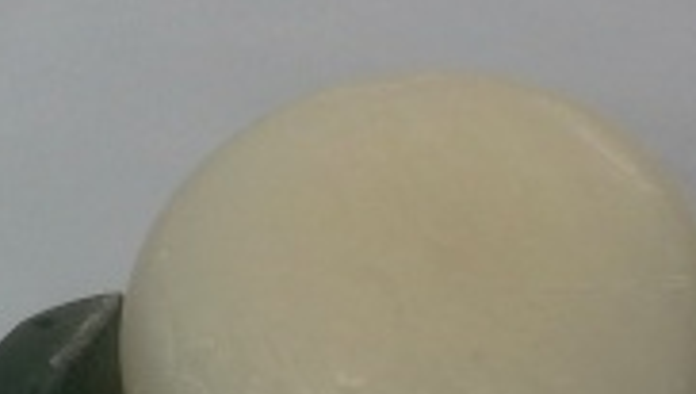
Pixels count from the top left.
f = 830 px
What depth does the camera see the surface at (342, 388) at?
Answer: 7.5 cm.
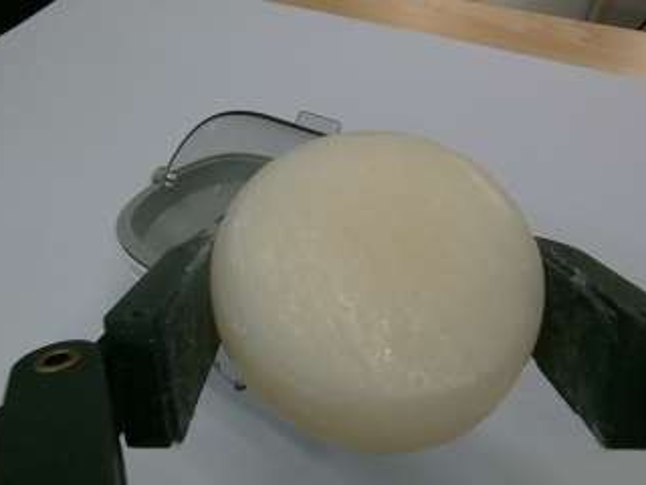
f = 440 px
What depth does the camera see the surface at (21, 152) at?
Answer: 31.1 cm.
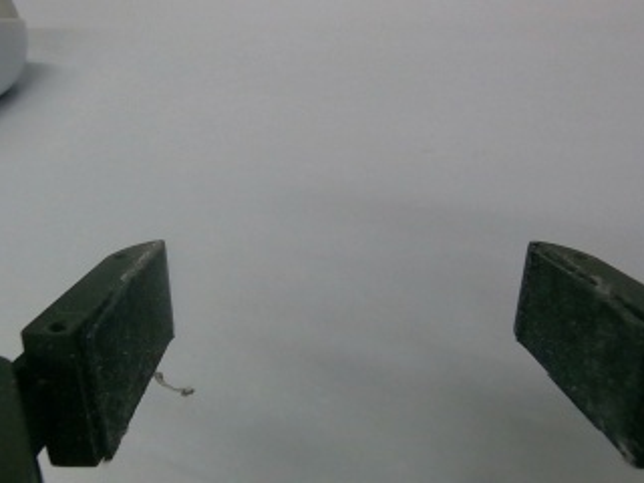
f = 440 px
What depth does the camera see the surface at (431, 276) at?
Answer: 13.7 cm.
